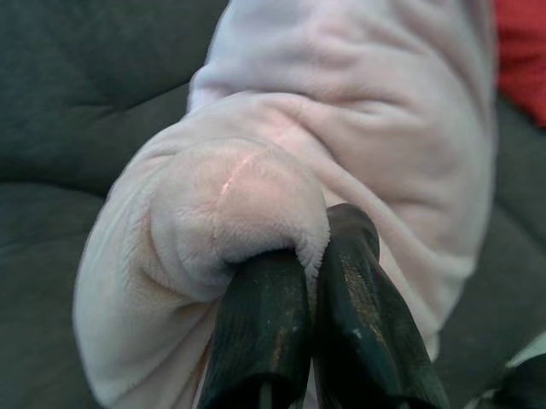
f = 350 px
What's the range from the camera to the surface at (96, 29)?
The camera is separated from the surface at (96, 29) by 44.5 cm.
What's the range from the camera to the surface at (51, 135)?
The camera is separated from the surface at (51, 135) by 45.0 cm.
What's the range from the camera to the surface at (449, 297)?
The camera is separated from the surface at (449, 297) by 13.4 cm.
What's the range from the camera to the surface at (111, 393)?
The camera is separated from the surface at (111, 393) by 10.6 cm.
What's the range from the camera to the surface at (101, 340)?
The camera is separated from the surface at (101, 340) by 9.5 cm.
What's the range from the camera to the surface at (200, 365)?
The camera is separated from the surface at (200, 365) by 10.0 cm.
